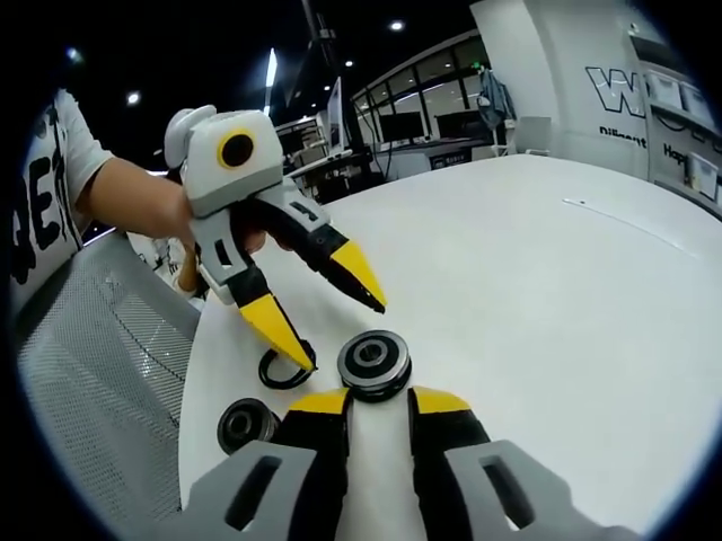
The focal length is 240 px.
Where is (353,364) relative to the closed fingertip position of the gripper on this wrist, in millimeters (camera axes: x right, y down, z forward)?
(-15, -12, 4)

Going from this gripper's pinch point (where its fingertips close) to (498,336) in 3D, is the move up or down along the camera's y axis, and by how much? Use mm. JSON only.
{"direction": "up", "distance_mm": 23}

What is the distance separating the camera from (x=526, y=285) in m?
0.167

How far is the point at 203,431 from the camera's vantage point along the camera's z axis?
11.4cm

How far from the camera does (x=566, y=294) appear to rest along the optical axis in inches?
5.62

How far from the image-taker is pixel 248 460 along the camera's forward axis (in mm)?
45

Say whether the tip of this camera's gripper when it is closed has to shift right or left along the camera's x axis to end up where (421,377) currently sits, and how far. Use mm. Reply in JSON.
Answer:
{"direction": "right", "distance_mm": 24}

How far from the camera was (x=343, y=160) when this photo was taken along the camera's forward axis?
0.645 m

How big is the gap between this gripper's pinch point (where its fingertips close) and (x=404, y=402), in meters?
0.017

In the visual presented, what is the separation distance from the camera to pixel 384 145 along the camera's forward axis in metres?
2.269

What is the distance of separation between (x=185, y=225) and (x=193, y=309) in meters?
0.183

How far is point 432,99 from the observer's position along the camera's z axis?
3.000 m

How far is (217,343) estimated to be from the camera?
0.670 ft

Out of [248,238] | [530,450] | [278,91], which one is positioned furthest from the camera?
[278,91]

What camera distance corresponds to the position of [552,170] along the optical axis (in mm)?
487

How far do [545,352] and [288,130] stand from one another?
574.8 cm

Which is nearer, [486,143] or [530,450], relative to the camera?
[530,450]

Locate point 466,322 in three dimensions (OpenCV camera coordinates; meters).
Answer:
(0.065, 0.032, 0.156)

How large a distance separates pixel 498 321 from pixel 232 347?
227mm

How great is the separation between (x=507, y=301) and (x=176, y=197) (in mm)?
286

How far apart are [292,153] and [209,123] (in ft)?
11.274

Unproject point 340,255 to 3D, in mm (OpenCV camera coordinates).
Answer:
(-21, -14, 152)

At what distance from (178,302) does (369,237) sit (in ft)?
0.955

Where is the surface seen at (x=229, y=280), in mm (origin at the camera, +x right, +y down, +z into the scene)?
(-86, 2, 126)

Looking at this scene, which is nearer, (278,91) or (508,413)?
(508,413)

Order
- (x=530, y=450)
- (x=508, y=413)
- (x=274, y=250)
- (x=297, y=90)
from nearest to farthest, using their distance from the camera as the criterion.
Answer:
(x=530, y=450) < (x=508, y=413) < (x=274, y=250) < (x=297, y=90)

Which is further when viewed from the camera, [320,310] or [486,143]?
[486,143]
